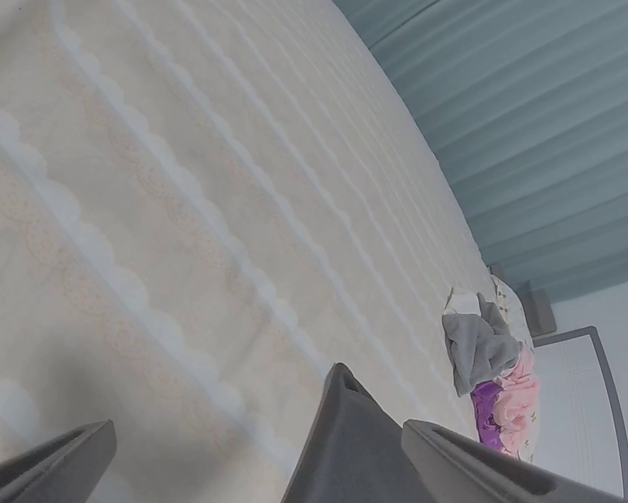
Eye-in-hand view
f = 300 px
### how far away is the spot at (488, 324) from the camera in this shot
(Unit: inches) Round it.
21 in

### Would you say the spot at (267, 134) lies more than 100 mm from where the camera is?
yes

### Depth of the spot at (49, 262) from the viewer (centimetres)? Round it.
11 cm

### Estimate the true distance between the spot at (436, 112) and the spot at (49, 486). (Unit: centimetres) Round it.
168 cm

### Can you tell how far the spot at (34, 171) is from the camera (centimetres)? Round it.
11 cm

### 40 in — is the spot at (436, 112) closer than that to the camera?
no

